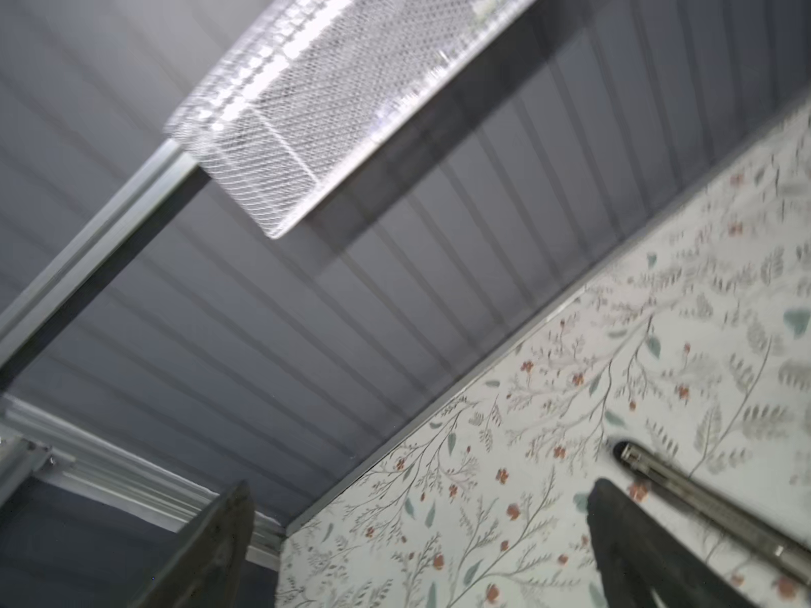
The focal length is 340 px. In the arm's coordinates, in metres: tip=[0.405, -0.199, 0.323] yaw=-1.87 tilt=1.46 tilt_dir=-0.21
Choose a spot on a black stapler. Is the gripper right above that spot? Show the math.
Black stapler: at (722, 505)
Where the gripper would land: below the picture
Gap right in the picture: about 0.084 m
Gap up in the picture: about 0.084 m
Picture right, in the arm's axes = (cos(yaw), sin(yaw)) = (cos(-1.87), sin(-1.87)) = (-0.295, -0.956)
Picture up, in the arm's axes = (-sin(yaw), cos(yaw)) = (0.956, -0.295)
Move = gap right * picture right + gap up * picture up = 0.084 * (-0.295, -0.956) + 0.084 * (0.956, -0.295) = (0.056, -0.105) m
Target = tip + move = (0.405, -0.199) + (0.056, -0.105) = (0.461, -0.304) m
Distance to move = sqrt(0.056^2 + (-0.105)^2) = 0.119 m
Lined up (within 0.02 m)? 0.119 >= 0.02, so no
